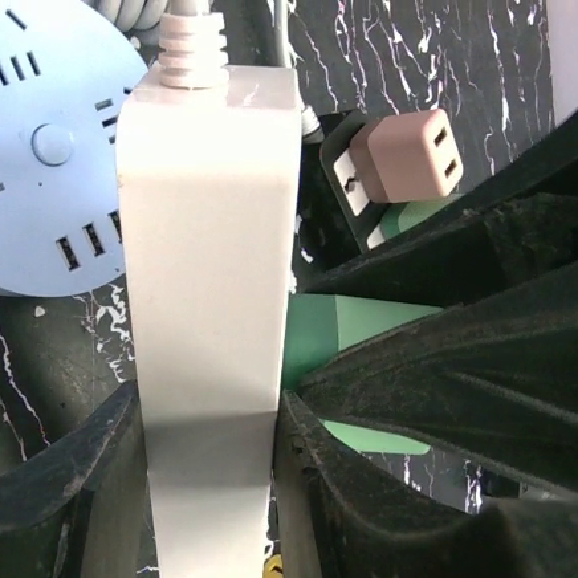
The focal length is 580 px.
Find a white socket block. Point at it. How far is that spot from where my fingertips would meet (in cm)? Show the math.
Where the fingertips would meet: pixel (208, 392), depth ~ 14.9 cm
White socket block: pixel (207, 265), depth ~ 10.4 cm
Forward = object depth - fingertip depth = 10.4 - 14.9 = -4.5 cm
Right of the fingertips ~ 0.0 cm
Down from the fingertips ~ -2.8 cm
Straight-line distance = sqrt(forward**2 + right**2 + down**2) = sqrt((-4.5)**2 + 0.0**2 + (-2.8)**2) = 5.3 cm
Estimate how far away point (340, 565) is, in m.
0.066
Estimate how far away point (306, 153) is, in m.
0.306
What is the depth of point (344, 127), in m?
0.305
